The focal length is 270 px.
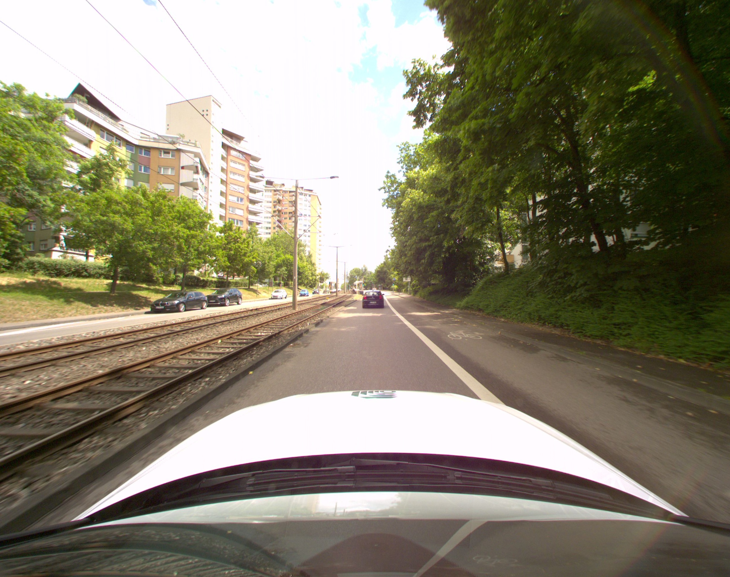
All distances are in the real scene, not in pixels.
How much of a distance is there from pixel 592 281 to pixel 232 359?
31.7ft

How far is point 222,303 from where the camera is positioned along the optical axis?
2420cm

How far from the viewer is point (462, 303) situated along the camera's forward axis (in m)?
18.0

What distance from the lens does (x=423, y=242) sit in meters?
20.1

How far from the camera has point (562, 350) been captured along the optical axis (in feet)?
20.2

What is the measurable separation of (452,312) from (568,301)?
22.4ft

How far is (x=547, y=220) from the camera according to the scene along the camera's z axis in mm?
8466

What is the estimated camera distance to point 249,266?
124ft

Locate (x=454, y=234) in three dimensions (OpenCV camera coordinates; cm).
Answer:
(581, -357, 1881)

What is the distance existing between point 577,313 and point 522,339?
1.94m

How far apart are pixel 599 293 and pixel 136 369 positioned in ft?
38.1

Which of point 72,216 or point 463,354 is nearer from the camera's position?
point 463,354

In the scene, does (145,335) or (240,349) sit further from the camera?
(145,335)

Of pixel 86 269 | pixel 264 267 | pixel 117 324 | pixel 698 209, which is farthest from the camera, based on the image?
pixel 264 267

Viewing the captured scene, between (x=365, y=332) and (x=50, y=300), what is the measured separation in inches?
755

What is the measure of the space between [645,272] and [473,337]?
4548mm

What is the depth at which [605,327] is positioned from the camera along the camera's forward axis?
713 cm

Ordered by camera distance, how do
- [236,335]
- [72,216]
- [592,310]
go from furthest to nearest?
[72,216], [236,335], [592,310]

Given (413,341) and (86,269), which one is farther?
(86,269)

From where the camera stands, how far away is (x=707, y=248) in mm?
6794

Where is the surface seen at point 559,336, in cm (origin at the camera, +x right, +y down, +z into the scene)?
(532, 139, 769)

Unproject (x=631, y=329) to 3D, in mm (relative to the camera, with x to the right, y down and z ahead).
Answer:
(6042, 971, 6324)

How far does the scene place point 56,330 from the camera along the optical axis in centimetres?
1065
